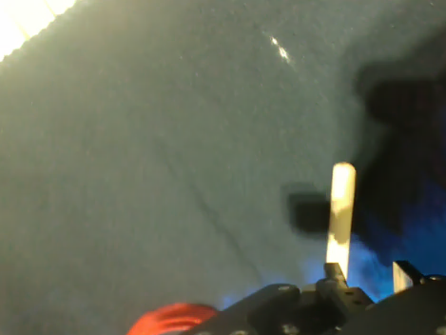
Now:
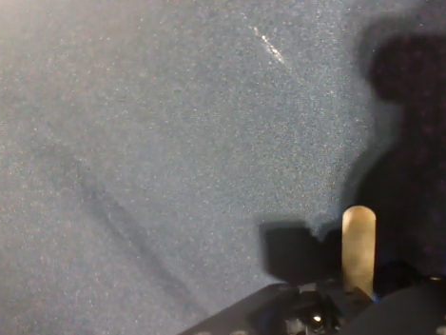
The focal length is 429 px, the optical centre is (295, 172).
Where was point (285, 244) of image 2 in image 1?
[301, 200]
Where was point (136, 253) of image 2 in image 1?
[199, 207]
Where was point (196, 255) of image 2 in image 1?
[240, 208]
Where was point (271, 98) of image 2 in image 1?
[294, 102]
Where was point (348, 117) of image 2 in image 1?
[343, 114]
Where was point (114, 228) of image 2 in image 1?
[185, 189]
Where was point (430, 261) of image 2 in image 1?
[397, 211]
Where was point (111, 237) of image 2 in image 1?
[183, 196]
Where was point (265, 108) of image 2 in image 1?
[290, 108]
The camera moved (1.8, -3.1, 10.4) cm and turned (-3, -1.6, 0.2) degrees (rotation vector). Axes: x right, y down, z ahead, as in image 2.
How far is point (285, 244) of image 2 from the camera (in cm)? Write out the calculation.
In image 1: (301, 200)
Lens distortion: small
Corrected for the turn = (301, 200) rotated by (3, 1.6, -0.2) degrees = (313, 177)
Parallax in y = 177 - 244 = -67 px
Pixels from centre = 177 - 172 = 5 px
Depth = (focal length * move down - pixels from centre * move ahead) / parallax = (429 * (-3.1) - 5 * 10.4) / (-67) = (-1329.9 - 52) / (-67) = -1381.9 / (-67) = 20.6 cm
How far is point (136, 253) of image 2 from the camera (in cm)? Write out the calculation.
In image 1: (199, 207)
Lens distortion: small
Corrected for the turn = (199, 207) rotated by (3, 1.6, -0.2) degrees = (212, 185)
Parallax in x = 212 - 136 = 76 px
Pixels from centre = 212 - 295 = -83 px
Depth = (focal length * move right - pixels from centre * move ahead) / parallax = (429 * 1.8 - (-83) * 10.4) / 76 = (772.2 - (-863.2)) / 76 = 1635.4 / 76 = 21.5 cm
